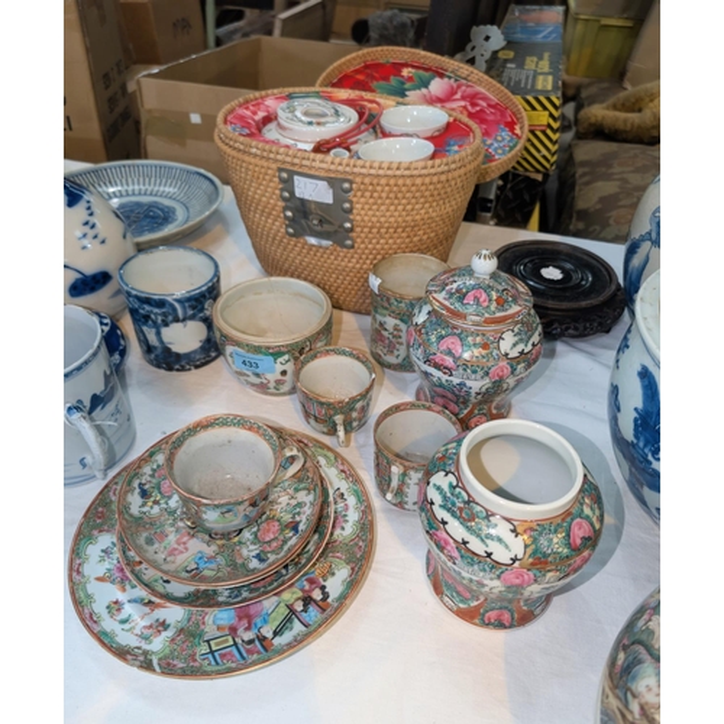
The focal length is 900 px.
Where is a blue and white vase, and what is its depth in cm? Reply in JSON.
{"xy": [637, 400], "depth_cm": 67.7}
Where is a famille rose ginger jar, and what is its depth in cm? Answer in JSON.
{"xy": [507, 522], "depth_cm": 63.2}
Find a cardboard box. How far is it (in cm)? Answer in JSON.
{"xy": [220, 86], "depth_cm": 140.3}
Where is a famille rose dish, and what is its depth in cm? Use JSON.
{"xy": [230, 626], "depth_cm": 69.4}
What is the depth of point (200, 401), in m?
0.901
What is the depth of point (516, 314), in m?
0.777
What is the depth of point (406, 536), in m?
0.776
